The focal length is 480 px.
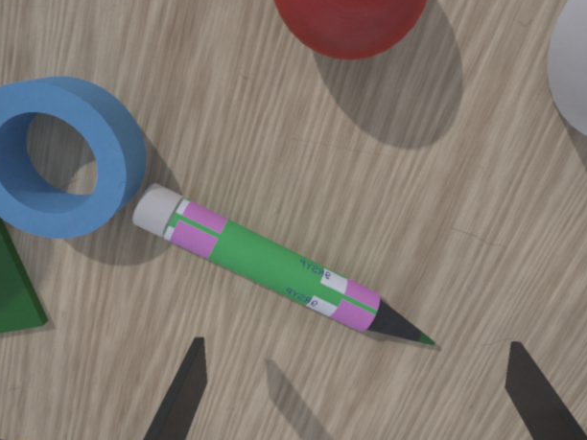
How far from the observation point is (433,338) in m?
0.191

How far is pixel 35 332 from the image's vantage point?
0.652 ft

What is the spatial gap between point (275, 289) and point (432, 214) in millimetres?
62

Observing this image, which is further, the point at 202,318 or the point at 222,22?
the point at 202,318

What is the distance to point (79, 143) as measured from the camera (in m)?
0.170

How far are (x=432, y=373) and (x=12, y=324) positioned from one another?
6.57 inches

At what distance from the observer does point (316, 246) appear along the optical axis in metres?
0.179

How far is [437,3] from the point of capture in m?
0.147

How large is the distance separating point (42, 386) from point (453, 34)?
0.209 meters

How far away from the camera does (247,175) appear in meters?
0.171

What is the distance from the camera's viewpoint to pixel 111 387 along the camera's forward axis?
0.207 metres

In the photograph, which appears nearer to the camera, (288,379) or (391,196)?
(391,196)

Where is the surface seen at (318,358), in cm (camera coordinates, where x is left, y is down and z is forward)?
(-1.1, 5.6, 19.7)

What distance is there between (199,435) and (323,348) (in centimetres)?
7.1

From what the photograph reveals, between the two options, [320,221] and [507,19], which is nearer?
[507,19]

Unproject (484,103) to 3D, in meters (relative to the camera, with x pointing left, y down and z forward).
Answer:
(-0.064, -0.039, 0.157)

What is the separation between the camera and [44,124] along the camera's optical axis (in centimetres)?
16.8

